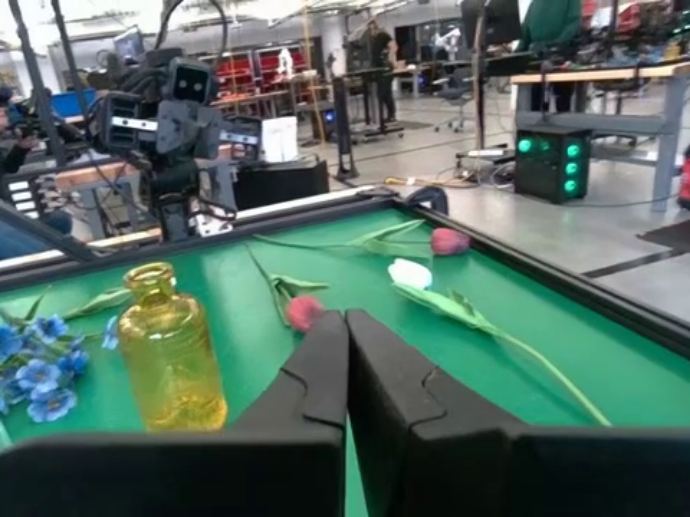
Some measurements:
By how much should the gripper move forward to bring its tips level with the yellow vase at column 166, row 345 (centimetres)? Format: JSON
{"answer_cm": 11.9}
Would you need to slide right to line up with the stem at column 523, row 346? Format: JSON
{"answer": true}
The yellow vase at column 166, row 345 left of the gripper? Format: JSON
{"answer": true}
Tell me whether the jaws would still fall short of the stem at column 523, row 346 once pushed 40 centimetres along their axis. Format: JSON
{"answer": false}
